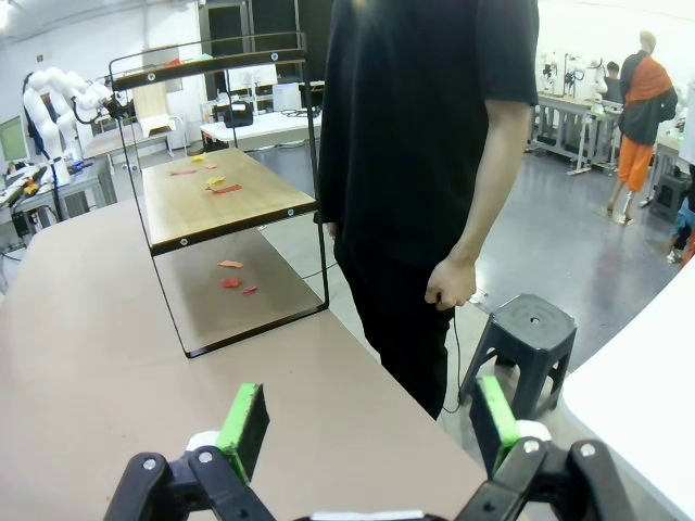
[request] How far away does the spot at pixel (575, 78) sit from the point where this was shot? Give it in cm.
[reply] Estimated at 367.4 cm.
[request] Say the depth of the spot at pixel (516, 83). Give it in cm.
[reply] It's 43.3 cm away.
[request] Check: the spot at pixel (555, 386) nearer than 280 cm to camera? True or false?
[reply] True.
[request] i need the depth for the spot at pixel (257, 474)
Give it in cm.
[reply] 33.0 cm or so.
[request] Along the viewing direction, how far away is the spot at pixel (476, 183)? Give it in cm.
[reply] I'd estimate 52.6 cm.
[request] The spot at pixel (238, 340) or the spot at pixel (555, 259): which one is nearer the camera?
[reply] The spot at pixel (238, 340) is closest.
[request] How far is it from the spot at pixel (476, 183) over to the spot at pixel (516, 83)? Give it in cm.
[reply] Roughly 15.6 cm in a straight line.
